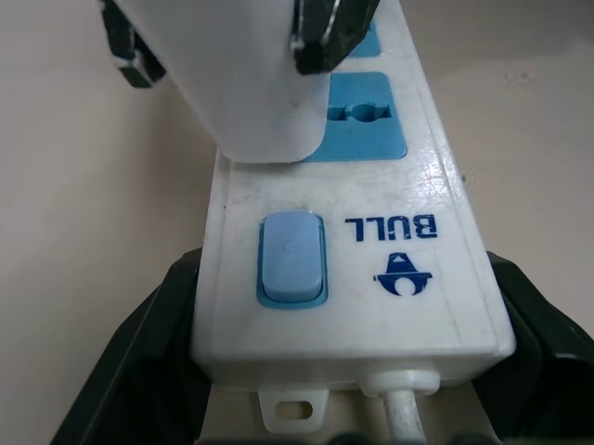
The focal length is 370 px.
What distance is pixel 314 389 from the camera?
79 mm

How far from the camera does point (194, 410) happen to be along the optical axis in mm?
70

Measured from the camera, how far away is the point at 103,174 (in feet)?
0.437

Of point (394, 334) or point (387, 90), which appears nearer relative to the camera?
point (394, 334)

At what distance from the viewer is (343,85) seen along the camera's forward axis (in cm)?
9.9

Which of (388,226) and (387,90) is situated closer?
(388,226)

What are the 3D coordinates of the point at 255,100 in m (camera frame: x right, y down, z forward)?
(-0.007, -0.021, 0.062)

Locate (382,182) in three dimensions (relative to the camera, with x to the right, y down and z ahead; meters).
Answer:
(0.019, -0.009, 0.081)

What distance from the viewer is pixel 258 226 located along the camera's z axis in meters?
0.076

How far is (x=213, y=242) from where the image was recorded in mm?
75

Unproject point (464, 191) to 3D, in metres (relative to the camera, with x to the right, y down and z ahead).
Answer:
(0.036, -0.007, 0.079)

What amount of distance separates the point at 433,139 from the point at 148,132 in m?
0.109

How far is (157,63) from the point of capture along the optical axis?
0.060 metres

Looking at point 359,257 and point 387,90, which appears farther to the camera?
point 387,90

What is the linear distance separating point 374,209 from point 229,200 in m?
0.031

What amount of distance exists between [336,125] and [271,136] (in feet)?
0.084

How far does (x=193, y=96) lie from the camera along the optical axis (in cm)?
6.2

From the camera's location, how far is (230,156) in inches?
3.12

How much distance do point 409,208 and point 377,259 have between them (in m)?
0.014

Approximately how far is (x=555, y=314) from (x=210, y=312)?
6.2cm
